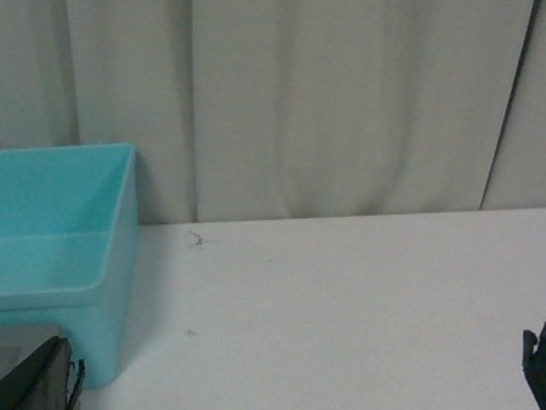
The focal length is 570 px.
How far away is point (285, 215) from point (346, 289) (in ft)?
0.439

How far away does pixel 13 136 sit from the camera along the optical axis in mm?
549

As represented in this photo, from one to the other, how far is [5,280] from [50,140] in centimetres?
14.5

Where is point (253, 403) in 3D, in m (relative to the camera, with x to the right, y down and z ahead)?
(-0.014, 0.146, 0.416)

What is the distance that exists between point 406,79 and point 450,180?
13.3 cm

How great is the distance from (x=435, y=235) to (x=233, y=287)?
0.231 meters

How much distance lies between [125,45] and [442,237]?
1.231ft

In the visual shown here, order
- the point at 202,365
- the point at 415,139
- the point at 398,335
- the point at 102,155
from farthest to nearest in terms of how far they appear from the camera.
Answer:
the point at 415,139, the point at 102,155, the point at 398,335, the point at 202,365

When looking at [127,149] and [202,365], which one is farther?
[127,149]

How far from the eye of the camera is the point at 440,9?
523mm

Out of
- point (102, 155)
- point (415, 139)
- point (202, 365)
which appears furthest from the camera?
point (415, 139)

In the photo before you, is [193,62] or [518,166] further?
[518,166]

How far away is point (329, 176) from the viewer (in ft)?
2.049

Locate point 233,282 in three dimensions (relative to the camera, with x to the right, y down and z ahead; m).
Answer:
(-0.038, 0.073, 0.538)

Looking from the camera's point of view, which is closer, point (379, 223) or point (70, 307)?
point (70, 307)

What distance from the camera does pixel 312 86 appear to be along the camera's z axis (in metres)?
0.562

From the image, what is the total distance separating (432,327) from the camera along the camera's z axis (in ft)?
1.621

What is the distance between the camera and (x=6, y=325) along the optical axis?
36.8 cm

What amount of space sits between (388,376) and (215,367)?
0.135 m

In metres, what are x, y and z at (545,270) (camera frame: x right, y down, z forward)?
(0.263, 0.064, 0.568)

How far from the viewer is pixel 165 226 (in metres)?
0.619

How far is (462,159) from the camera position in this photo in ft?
2.029

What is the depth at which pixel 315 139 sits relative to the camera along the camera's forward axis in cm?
59.6
